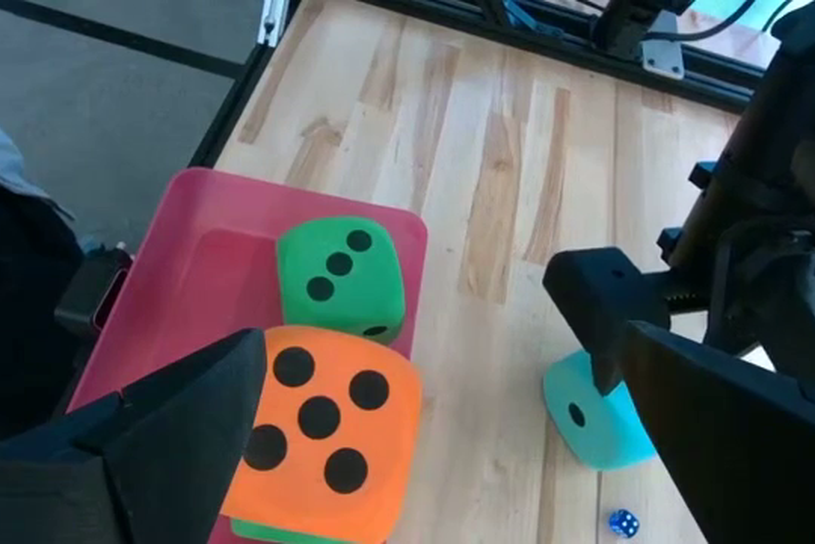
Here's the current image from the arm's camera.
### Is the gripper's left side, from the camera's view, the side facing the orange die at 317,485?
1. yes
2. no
1

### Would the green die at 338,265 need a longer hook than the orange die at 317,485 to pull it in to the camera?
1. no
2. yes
2

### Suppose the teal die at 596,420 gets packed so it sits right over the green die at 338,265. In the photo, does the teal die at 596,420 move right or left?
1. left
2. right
1

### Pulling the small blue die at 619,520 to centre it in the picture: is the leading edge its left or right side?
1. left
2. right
1

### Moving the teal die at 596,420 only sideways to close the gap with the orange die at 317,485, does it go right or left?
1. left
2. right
1

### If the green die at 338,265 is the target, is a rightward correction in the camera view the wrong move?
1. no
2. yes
2

